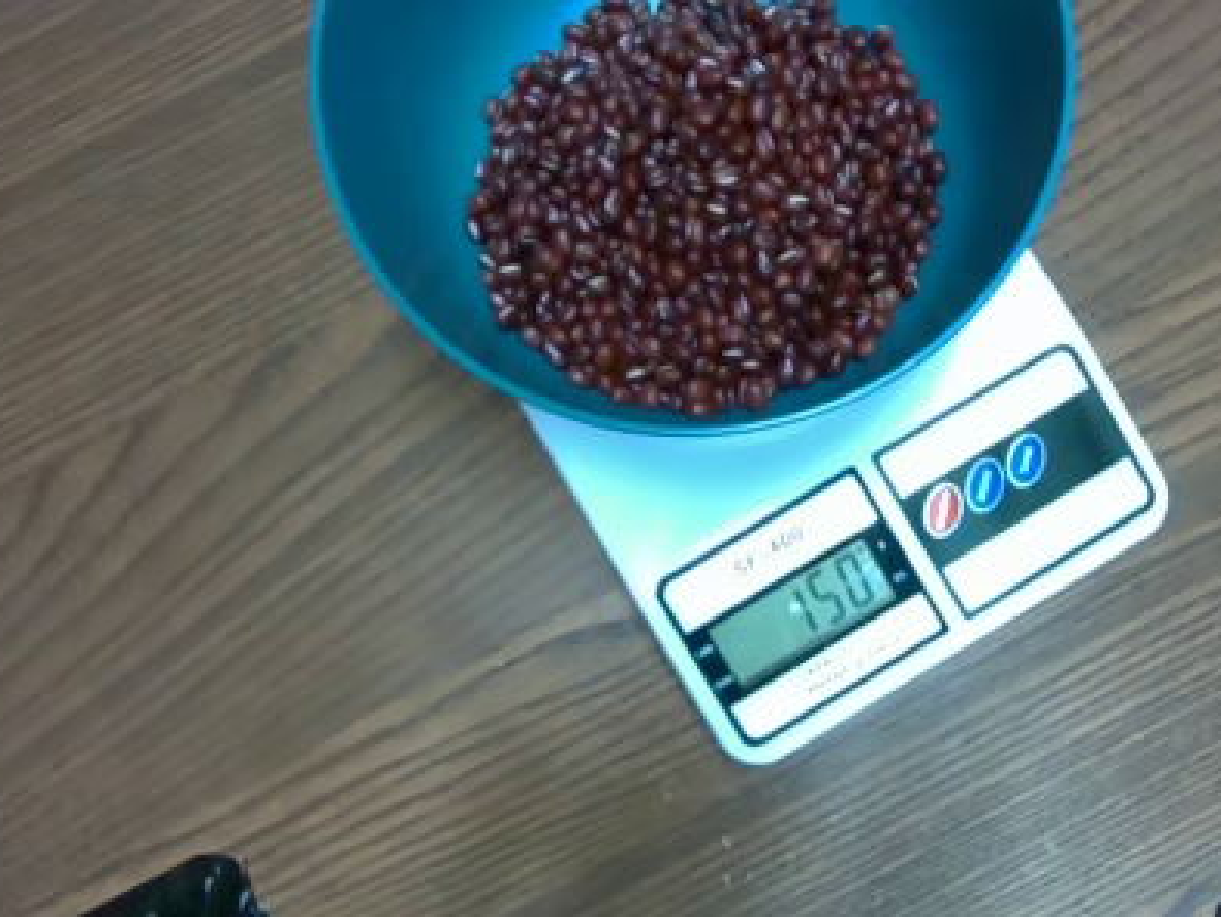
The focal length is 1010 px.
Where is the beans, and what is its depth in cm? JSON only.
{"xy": [711, 199], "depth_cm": 25.9}
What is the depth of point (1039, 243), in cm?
32.0
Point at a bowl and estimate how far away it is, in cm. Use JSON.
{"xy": [392, 218], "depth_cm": 23.5}
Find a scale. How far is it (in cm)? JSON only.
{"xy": [630, 500], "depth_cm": 29.0}
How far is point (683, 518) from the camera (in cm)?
29.0
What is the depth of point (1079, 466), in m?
0.29
